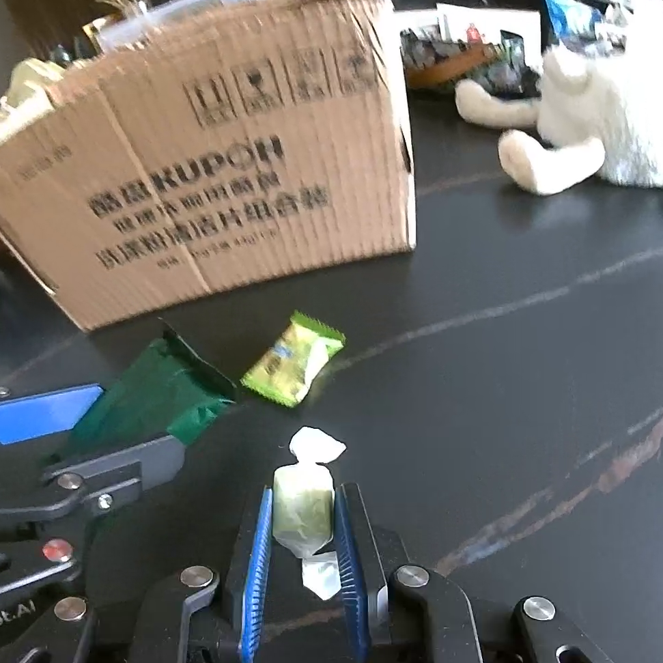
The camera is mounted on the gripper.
The camera sees the green packet located at <283, 376> at a depth of 202 millimeters.
Measured end to end, the green packet located at <283, 376> is approximately 48 millimeters.
By my estimate, the box located at <241, 148> is 177 millimeters from the camera.
